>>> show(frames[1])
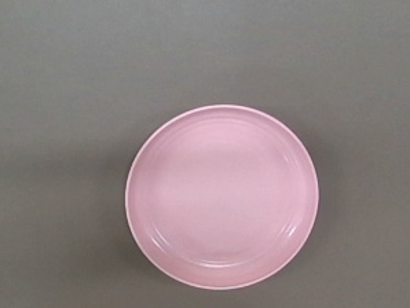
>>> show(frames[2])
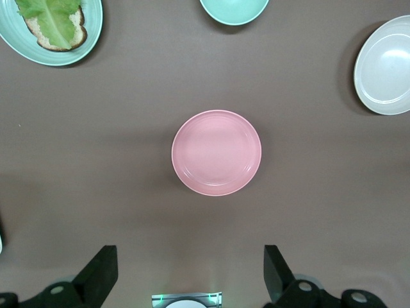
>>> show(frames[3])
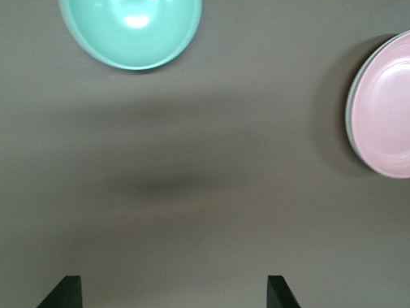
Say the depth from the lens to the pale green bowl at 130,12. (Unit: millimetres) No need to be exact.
356 mm

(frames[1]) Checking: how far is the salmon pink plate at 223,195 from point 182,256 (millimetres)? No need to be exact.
80 mm

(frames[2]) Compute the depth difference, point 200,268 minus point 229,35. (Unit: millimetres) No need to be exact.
164 mm

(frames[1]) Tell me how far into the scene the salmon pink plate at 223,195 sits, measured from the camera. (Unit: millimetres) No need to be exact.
566 mm

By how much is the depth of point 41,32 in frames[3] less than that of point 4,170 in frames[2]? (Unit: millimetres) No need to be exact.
197 mm

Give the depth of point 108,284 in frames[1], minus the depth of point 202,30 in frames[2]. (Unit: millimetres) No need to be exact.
88 mm

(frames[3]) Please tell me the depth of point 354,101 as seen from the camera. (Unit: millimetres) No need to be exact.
416 mm

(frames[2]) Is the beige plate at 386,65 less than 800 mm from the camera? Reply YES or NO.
YES

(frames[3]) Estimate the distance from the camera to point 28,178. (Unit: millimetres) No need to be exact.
391 mm

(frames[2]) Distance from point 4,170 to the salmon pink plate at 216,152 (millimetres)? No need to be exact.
476 mm

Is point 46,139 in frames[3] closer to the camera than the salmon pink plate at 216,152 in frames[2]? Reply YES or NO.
YES

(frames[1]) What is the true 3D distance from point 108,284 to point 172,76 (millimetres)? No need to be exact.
236 mm

